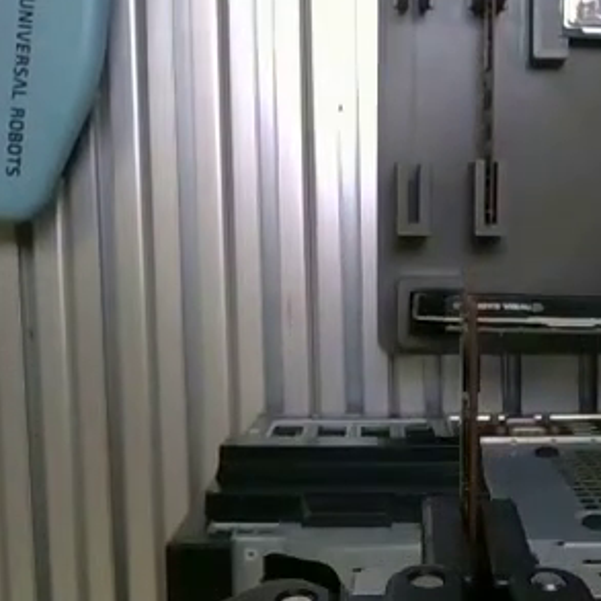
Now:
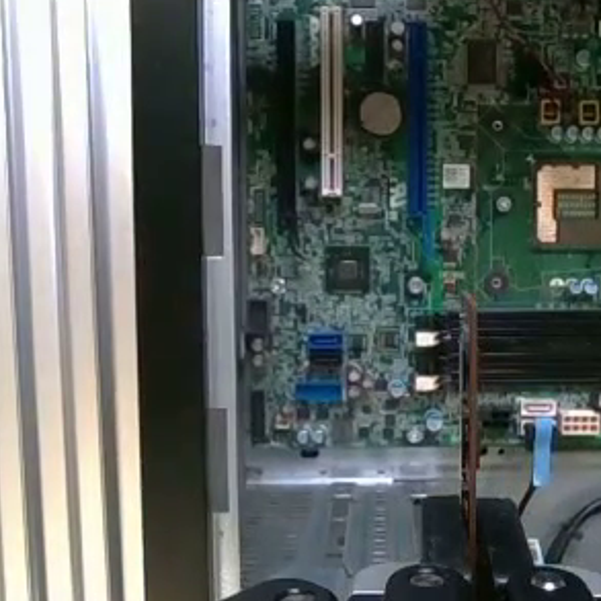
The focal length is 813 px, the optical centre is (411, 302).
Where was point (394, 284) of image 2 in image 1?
out of view
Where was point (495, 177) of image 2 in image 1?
out of view
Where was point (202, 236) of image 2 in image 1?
out of view
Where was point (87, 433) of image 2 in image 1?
out of view
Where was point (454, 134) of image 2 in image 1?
out of view
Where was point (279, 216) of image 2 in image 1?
out of view
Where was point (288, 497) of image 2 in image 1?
out of view
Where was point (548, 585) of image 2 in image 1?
on the gripper
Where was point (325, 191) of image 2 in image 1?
out of view
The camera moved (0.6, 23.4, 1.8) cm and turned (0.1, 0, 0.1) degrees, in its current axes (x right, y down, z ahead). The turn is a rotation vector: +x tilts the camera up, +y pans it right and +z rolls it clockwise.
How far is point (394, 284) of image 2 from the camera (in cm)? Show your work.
In image 1: out of view, so can't triangulate
Depth by eye ≈ 39.0 cm
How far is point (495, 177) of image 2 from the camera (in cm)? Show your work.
In image 1: out of view, so can't triangulate
Depth by eye ≈ 38.8 cm
